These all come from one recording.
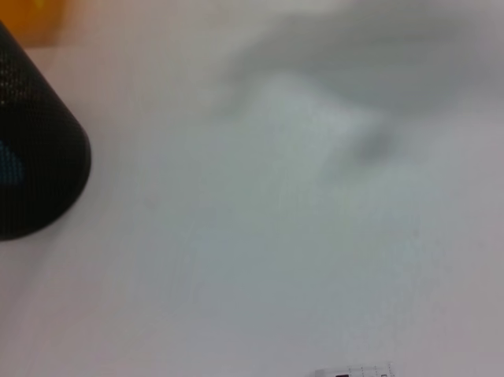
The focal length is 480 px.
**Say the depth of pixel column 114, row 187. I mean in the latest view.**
roughly 24 cm

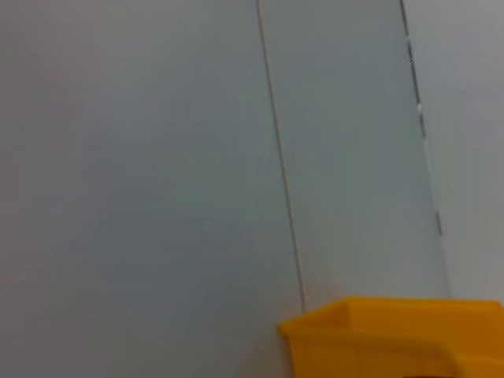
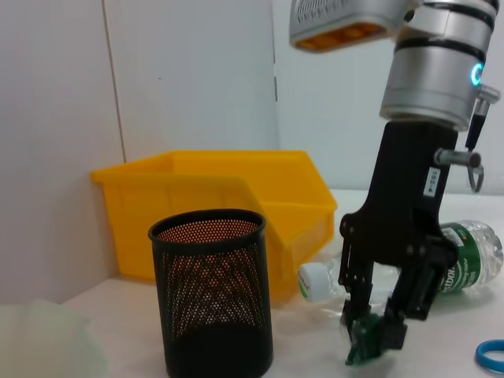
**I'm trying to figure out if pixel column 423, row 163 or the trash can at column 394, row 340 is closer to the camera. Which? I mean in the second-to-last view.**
the trash can at column 394, row 340

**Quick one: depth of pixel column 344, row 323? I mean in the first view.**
roughly 20 cm

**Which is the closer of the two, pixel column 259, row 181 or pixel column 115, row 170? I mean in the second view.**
pixel column 115, row 170

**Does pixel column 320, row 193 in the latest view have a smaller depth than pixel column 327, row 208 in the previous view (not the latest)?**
yes

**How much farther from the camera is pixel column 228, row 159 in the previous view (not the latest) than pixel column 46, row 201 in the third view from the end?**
28 cm

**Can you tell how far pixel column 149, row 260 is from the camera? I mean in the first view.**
roughly 22 cm

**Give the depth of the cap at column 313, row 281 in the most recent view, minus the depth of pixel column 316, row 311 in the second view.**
-18 cm

